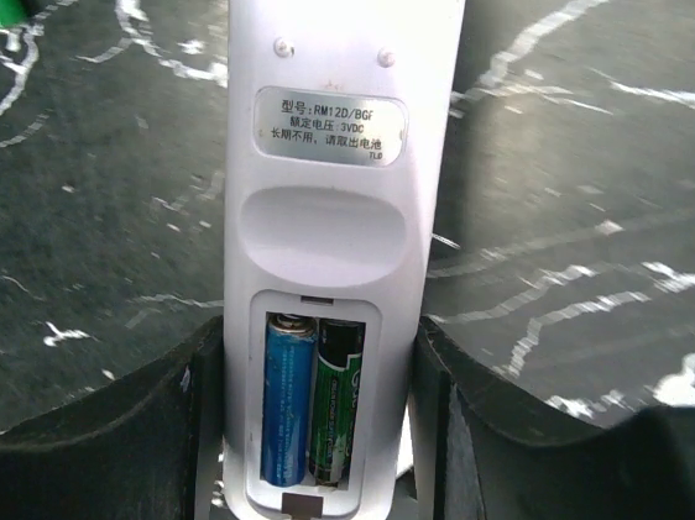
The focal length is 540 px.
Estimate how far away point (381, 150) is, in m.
0.10
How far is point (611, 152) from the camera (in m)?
0.13
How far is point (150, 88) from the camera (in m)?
0.13
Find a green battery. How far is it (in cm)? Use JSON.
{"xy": [340, 336], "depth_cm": 11.6}
